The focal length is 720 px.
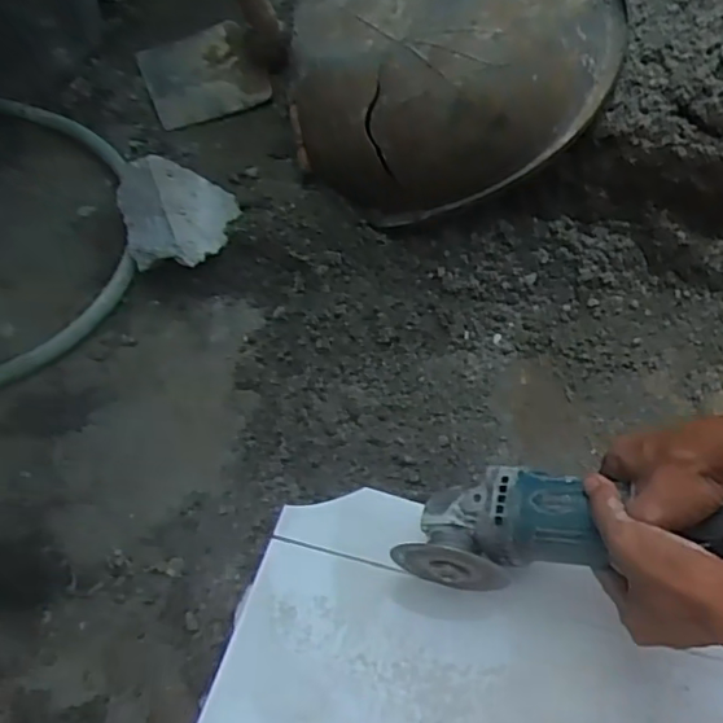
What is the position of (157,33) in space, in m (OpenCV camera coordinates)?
(-0.288, -0.464, 1.020)

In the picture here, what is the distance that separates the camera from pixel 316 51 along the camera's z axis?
31.84 inches

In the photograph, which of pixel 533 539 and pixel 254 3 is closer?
pixel 533 539

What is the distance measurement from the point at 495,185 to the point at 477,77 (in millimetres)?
120

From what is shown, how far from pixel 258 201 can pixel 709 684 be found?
68.2cm

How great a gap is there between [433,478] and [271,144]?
1.701 feet

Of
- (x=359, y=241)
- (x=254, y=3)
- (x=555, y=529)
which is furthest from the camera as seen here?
(x=254, y=3)

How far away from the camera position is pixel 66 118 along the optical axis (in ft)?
3.075

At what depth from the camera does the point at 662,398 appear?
0.777 metres

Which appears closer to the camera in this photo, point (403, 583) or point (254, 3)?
point (403, 583)

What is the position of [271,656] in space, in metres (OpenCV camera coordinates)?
(-0.068, 0.223, 0.546)

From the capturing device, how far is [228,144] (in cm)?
95.3

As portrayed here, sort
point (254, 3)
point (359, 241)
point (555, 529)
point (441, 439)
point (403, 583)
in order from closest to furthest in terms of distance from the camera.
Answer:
point (555, 529), point (403, 583), point (441, 439), point (359, 241), point (254, 3)

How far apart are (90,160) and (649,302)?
713 millimetres

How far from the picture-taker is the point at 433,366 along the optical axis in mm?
785

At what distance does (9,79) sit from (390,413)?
638 mm

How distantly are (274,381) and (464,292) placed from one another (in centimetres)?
24.5

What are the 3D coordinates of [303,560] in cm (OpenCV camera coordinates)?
(-4.7, 16.1, 58.6)

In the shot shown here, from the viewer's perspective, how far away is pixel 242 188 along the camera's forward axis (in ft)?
2.969

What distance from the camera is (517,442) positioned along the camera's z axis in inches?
29.54

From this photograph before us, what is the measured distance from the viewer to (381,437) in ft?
2.396

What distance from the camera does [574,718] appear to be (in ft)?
1.735

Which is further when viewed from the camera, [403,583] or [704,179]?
[704,179]
